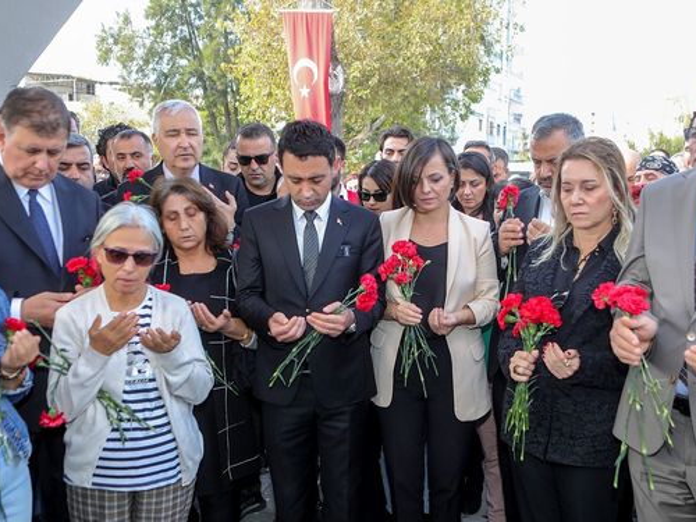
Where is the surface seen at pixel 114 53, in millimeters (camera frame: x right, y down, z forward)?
(-12196, -10861, 38848)

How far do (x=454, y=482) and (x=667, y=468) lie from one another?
4.72 feet

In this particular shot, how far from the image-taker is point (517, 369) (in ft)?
11.2

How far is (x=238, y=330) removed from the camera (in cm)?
415

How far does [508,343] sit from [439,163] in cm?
118

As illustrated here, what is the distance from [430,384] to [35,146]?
94.3 inches

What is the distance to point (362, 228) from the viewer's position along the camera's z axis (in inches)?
161

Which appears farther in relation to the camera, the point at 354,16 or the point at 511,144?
the point at 511,144

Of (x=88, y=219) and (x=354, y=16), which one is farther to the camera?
(x=354, y=16)

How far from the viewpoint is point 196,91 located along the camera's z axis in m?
38.4

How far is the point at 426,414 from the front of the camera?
4.20 meters

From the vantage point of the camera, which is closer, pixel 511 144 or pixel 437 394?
pixel 437 394

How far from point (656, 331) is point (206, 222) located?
8.20 ft

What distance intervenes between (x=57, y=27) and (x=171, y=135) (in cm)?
112

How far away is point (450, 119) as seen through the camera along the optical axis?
2801 cm

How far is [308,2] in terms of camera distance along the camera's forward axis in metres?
17.1

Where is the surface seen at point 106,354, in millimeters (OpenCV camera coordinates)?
(-1062, 411, 3267)

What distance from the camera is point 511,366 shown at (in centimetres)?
345

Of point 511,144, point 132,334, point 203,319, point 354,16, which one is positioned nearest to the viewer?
point 132,334

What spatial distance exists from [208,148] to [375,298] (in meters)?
35.0

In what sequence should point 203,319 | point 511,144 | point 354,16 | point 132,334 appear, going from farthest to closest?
point 511,144, point 354,16, point 203,319, point 132,334

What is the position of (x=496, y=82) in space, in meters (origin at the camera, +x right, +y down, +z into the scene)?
(13.46, -16.17, 66.14)

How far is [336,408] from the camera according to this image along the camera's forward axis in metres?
3.97
